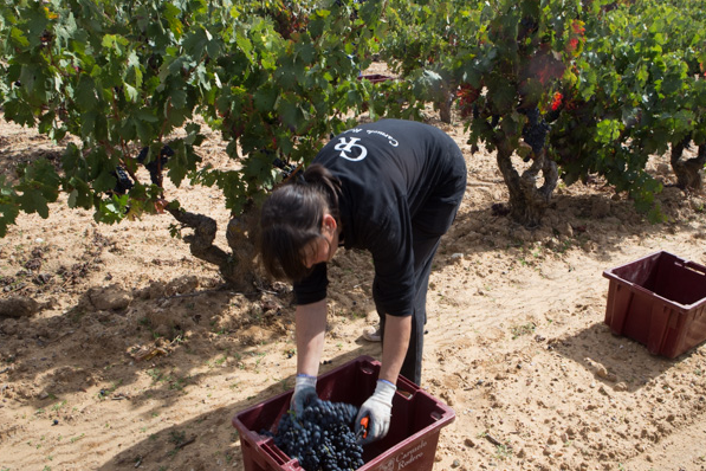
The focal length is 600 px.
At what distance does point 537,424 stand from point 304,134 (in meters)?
2.24

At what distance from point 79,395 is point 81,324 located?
653mm

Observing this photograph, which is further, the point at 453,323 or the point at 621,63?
the point at 621,63

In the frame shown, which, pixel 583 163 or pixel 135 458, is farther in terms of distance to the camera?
pixel 583 163

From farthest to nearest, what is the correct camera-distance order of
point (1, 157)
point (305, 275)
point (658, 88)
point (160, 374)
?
1. point (1, 157)
2. point (658, 88)
3. point (160, 374)
4. point (305, 275)

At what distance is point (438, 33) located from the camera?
876 cm

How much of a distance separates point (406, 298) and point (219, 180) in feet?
6.44

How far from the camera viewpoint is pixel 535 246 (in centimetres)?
496

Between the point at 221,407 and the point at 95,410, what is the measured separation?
24.7 inches

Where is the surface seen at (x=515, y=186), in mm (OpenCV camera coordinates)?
(1422, -430, 5150)

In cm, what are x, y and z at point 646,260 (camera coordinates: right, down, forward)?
(198, 17, 392)

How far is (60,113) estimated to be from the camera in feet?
12.6

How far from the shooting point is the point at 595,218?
5.51 metres

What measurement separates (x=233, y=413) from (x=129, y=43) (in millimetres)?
2065

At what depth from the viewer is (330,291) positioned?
14.1 feet

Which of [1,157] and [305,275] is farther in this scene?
[1,157]

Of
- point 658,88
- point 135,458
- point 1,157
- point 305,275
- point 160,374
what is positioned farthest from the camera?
point 1,157

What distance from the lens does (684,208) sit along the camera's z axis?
5.72 m

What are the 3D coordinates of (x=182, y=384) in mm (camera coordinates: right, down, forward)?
(-923, 807, 3396)

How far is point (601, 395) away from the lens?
3177 millimetres

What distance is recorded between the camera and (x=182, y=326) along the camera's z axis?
382 centimetres

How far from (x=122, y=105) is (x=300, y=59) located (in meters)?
1.01

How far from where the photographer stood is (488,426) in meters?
2.99
